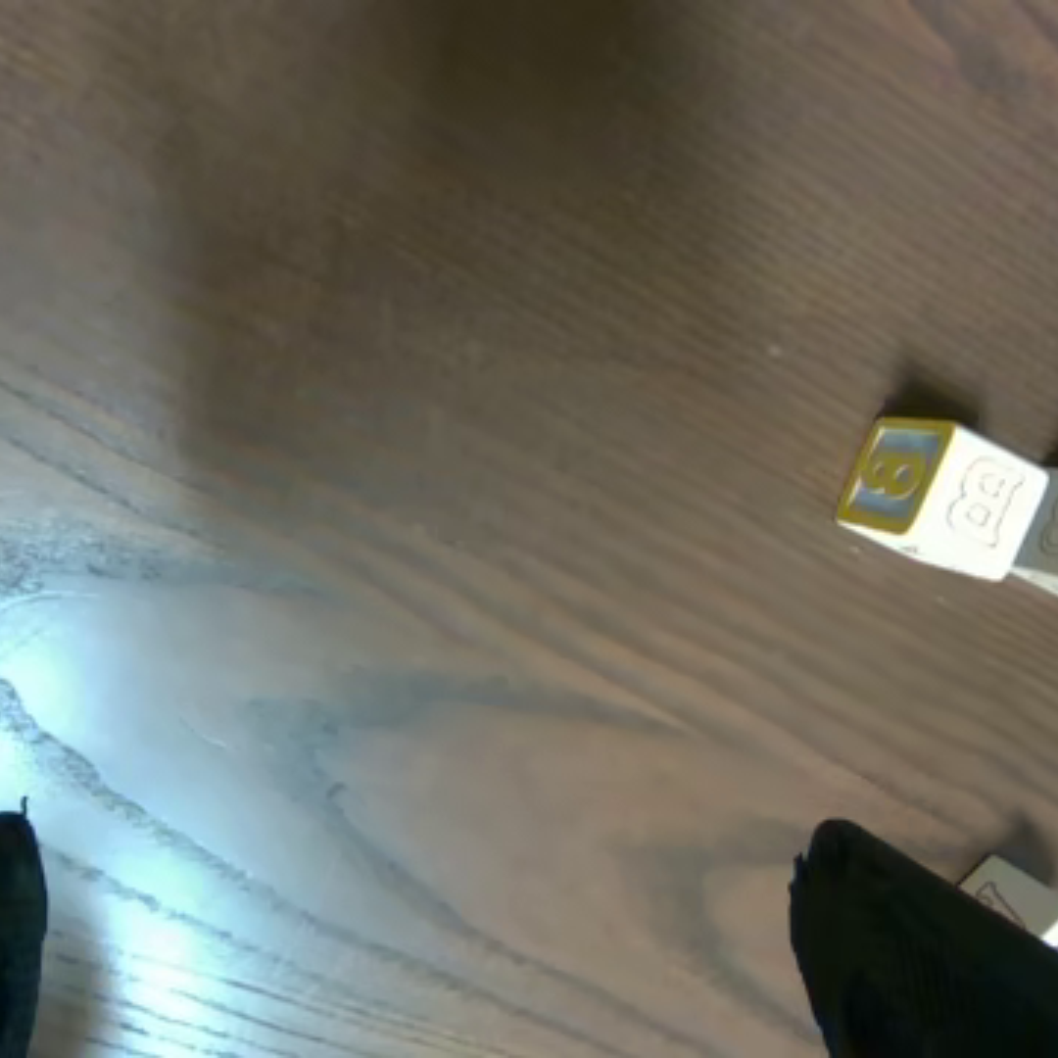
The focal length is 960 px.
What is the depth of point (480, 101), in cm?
21.4
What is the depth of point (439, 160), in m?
0.215
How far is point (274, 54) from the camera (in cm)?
20.4
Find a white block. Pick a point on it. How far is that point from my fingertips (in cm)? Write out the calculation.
Where the fingertips would meet: at (411, 869), depth ≈ 9.5 cm
White block: at (938, 498), depth ≈ 22.3 cm
Forward = object depth - fingertip depth = 22.3 - 9.5 = 12.8 cm
Right of the fingertips ≈ 12.2 cm
Down from the fingertips ≈ -4.2 cm
Total distance = √(forward² + right² + down²) = √(12.8² + 12.2² + (-4.2)²) = 18.2 cm
